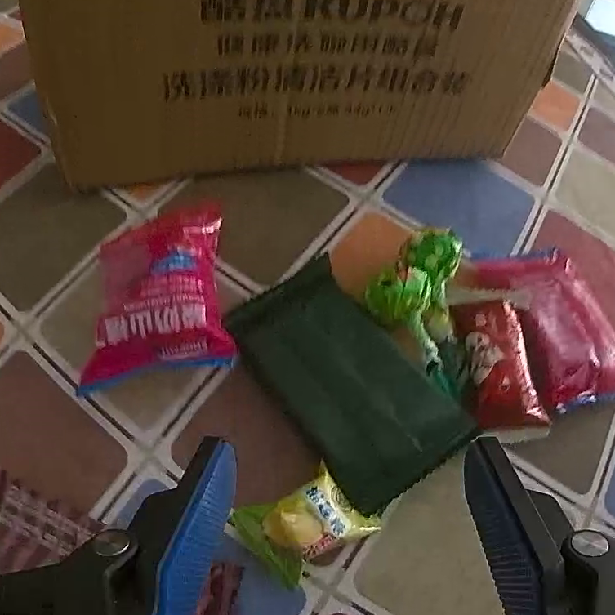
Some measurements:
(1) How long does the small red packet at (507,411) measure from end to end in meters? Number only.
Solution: 0.055
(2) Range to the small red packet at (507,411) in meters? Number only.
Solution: 0.171
